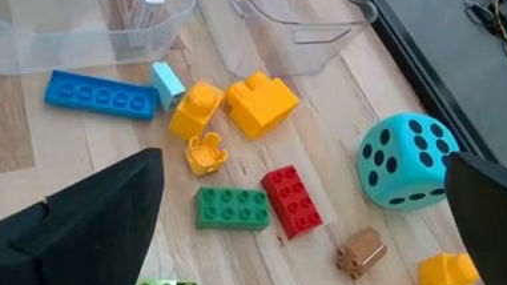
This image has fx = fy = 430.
Suppose a tracker confused the two and placed the long blue brick at x=84, y=92 at the cyan die at x=406, y=145's location. In the image, is its error toward the right or left?
right
Which of the long blue brick at x=84, y=92 or the green brick at x=229, y=207 would come nearer the other if slid leftward in the camera's view?
the green brick
Is it untrue that the cyan die at x=406, y=145 is not left of the green brick at x=229, y=207?
no
